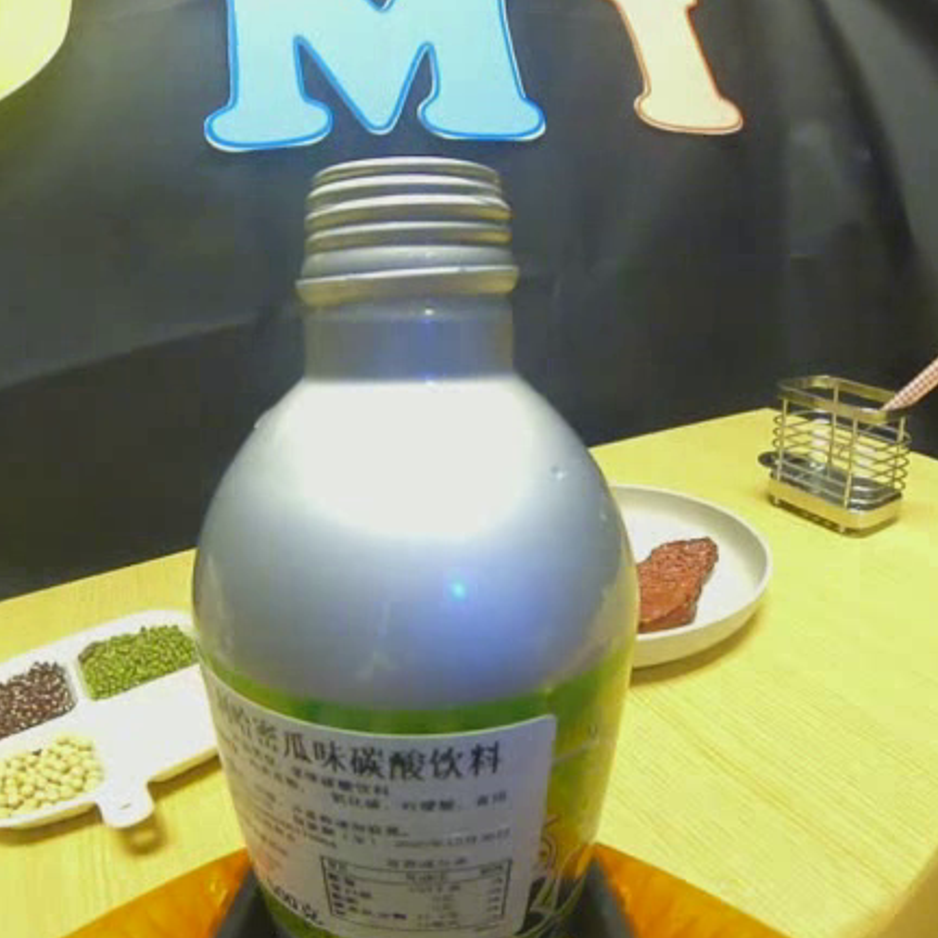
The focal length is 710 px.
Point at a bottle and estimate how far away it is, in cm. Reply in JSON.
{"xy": [413, 546], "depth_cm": 7.8}
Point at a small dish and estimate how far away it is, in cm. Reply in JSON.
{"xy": [663, 513], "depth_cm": 44.1}
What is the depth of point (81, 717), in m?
0.305
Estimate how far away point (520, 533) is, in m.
0.081
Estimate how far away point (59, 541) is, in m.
0.517
